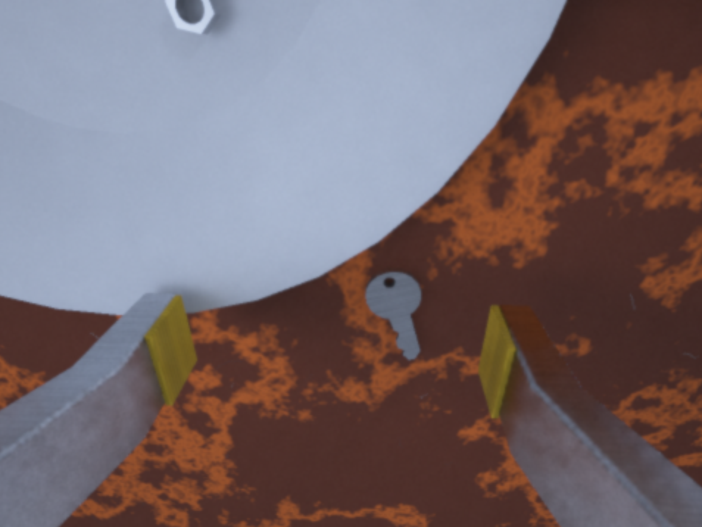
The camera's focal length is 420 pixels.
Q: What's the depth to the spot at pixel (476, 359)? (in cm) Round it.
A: It's roughly 15 cm from the lens.
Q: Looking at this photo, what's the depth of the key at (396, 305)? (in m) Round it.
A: Its depth is about 0.14 m.
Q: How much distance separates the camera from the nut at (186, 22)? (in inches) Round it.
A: I'd say 4 in.
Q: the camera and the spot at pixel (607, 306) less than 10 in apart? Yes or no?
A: Yes.
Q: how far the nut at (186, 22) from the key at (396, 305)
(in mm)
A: About 97 mm.
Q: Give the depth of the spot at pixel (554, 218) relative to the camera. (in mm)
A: I'd estimate 126 mm.
